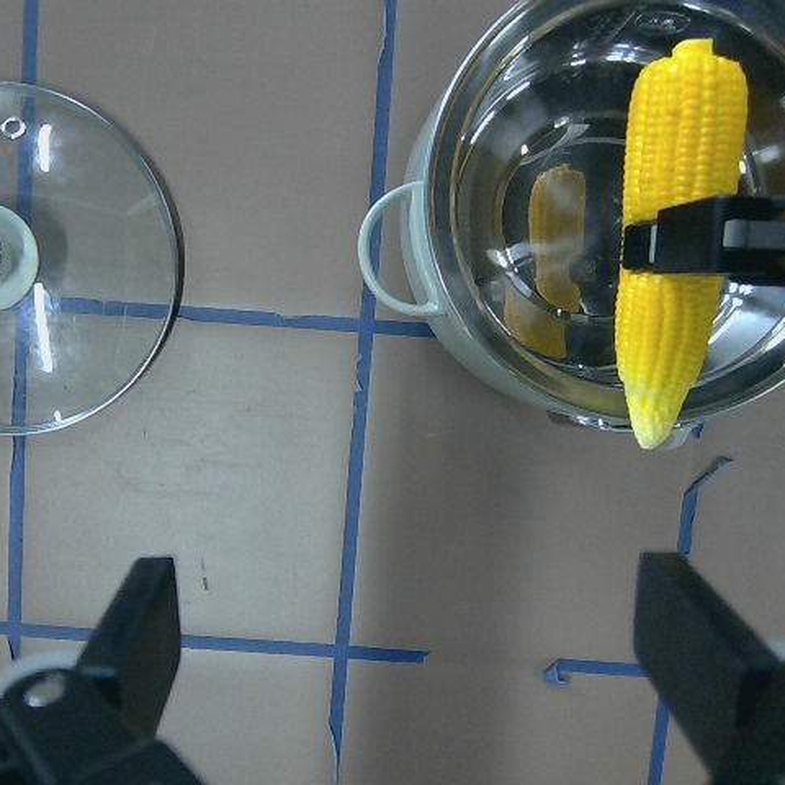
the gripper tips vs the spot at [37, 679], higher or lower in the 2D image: higher
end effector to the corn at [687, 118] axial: 199 mm
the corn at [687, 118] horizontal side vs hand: right
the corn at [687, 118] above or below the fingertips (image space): above
